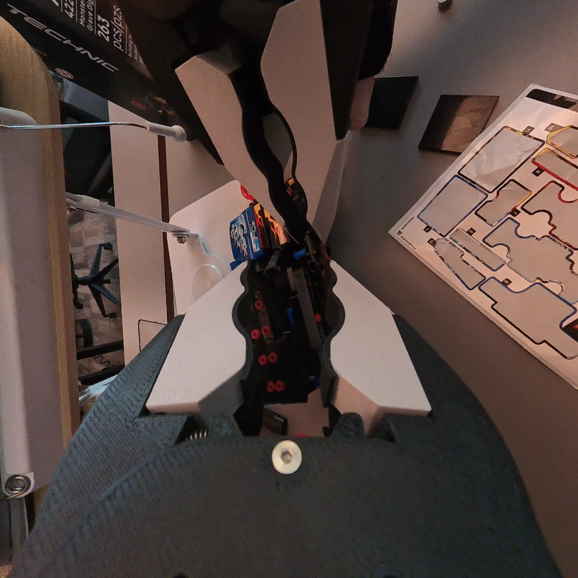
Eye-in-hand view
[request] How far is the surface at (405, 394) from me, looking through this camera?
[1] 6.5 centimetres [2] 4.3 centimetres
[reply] 1
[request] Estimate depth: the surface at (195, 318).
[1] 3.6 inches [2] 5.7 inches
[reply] 1
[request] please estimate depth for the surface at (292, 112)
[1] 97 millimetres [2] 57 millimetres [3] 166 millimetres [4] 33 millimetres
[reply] 1
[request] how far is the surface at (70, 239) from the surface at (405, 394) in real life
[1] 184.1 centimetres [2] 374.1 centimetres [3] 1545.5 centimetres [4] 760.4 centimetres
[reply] 2
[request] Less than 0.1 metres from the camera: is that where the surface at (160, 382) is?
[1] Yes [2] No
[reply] 1
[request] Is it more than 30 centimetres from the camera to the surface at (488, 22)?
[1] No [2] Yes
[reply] 1
